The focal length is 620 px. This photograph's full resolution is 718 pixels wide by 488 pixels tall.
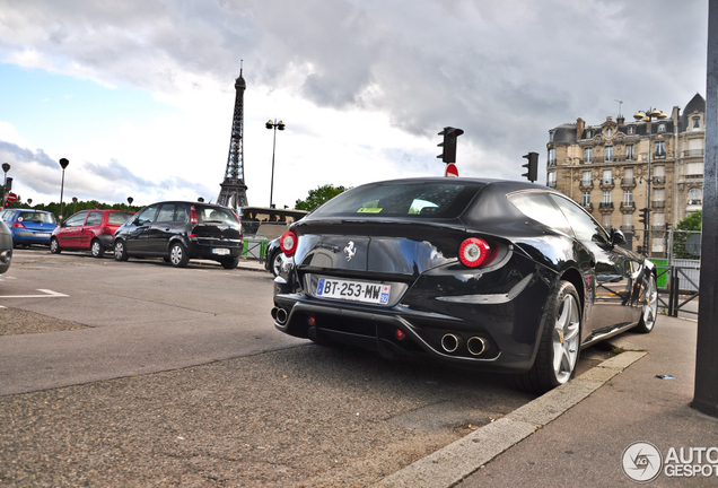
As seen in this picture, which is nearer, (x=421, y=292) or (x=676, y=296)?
(x=421, y=292)

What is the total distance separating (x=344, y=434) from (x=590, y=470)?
1.12 metres

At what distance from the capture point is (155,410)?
124 inches

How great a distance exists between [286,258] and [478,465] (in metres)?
2.30

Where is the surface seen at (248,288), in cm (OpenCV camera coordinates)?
(-185, 75, 1035)

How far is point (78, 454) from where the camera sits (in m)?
2.50

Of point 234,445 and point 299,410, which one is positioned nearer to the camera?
point 234,445

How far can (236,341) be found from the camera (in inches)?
203

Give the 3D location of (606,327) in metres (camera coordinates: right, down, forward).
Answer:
(2.09, 0.70, 5.18)

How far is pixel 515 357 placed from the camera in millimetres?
3529

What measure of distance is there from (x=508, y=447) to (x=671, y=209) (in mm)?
79846

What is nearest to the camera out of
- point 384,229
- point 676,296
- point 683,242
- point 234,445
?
point 234,445

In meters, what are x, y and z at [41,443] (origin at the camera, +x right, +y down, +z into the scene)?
(-1.33, 0.83, 2.58)

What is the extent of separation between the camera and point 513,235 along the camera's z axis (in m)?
3.67

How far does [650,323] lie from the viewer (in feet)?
23.0

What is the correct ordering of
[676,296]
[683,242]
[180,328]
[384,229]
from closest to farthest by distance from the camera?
[384,229] → [180,328] → [676,296] → [683,242]

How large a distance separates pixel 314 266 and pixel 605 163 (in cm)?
8224

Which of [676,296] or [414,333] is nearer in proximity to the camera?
[414,333]

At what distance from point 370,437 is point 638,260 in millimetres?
4504

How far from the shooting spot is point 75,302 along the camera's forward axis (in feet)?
23.7

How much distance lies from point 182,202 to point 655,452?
547 inches

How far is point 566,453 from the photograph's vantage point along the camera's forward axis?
2.70 m

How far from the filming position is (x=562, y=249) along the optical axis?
408 cm
